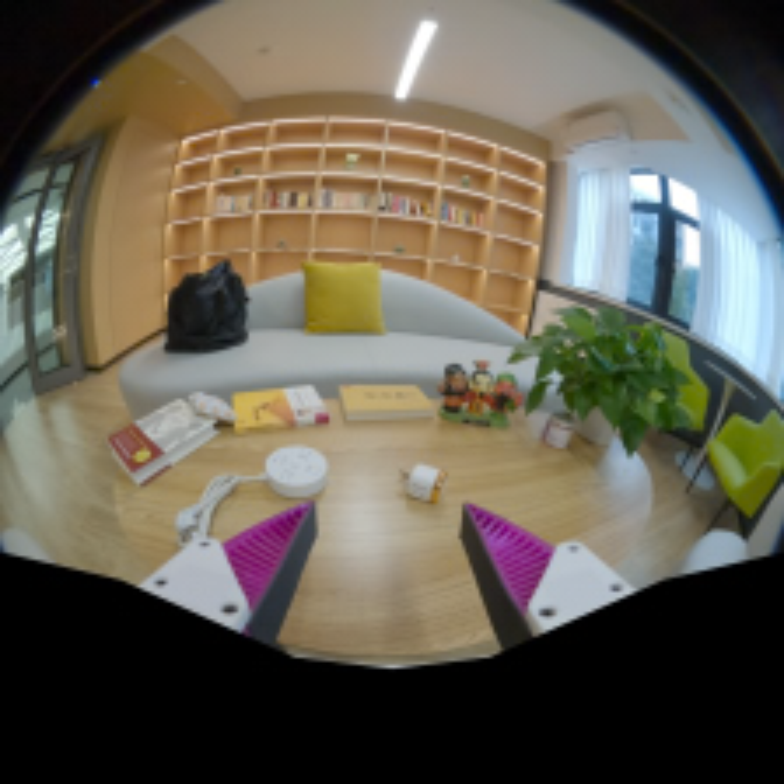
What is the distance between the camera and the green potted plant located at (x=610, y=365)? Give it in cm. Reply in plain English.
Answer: The distance between the lens and the green potted plant located at (x=610, y=365) is 51.4 cm.
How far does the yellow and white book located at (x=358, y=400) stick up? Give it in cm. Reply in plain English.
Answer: As it sits, the yellow and white book located at (x=358, y=400) is 2.5 cm tall.
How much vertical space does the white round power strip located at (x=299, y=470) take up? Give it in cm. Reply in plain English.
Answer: As it sits, the white round power strip located at (x=299, y=470) is 3.0 cm tall.
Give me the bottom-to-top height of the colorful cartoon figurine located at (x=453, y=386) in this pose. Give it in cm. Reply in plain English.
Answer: The colorful cartoon figurine located at (x=453, y=386) rises 11.1 cm from the tabletop.
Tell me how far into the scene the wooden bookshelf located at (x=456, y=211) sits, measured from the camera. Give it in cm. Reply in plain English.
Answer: In this image, the depth of the wooden bookshelf located at (x=456, y=211) is roughly 261.4 cm.
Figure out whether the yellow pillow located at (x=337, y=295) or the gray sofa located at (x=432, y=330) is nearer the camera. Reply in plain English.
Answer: The gray sofa located at (x=432, y=330) and the yellow pillow located at (x=337, y=295) differ in depth, and the closer of them is the yellow pillow.
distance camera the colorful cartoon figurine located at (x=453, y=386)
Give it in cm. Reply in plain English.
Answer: From where the picture was taken, the colorful cartoon figurine located at (x=453, y=386) is about 67.1 cm away.
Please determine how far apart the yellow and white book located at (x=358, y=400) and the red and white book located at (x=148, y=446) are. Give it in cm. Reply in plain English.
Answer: Measured in 3D, the distance from the yellow and white book located at (x=358, y=400) to the red and white book located at (x=148, y=446) is 45.3 cm.
